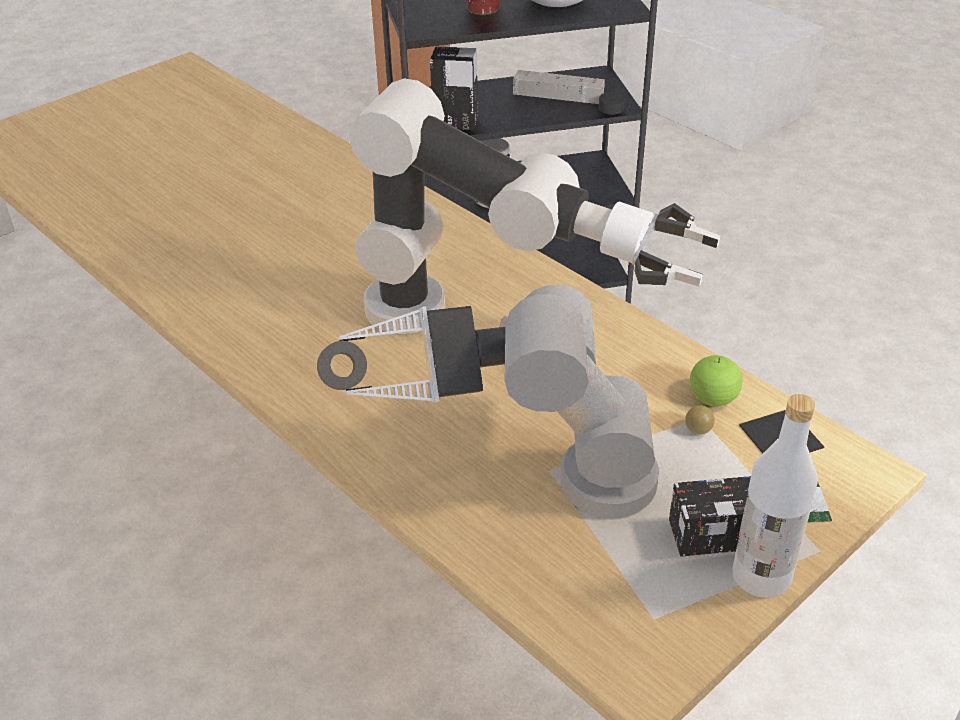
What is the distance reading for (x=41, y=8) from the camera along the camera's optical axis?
462.3 centimetres

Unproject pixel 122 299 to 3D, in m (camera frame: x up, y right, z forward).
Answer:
(0.106, -0.624, 1.958)

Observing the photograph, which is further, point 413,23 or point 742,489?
point 413,23

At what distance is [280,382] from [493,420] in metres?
0.34

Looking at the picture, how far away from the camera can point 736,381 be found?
5.431ft

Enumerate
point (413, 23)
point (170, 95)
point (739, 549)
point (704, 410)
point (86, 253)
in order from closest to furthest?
point (739, 549) → point (704, 410) → point (86, 253) → point (413, 23) → point (170, 95)

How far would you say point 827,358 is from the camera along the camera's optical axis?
112.42 inches

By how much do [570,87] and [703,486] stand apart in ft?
4.12

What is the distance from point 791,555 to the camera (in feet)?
4.52

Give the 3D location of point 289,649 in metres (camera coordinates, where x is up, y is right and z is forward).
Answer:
(-0.571, -0.376, 2.211)

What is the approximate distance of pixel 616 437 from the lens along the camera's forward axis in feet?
4.73

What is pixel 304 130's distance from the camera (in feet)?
7.76

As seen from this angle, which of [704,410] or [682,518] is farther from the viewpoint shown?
[704,410]

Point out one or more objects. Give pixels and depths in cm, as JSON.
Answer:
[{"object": "ball", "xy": [699, 419], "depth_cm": 162.1}, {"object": "bottle", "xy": [777, 507], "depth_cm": 131.6}]

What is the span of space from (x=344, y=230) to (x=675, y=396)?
721mm

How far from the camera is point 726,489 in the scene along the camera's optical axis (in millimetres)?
1465

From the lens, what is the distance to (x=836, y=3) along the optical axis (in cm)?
453.2

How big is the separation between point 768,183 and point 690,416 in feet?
6.76
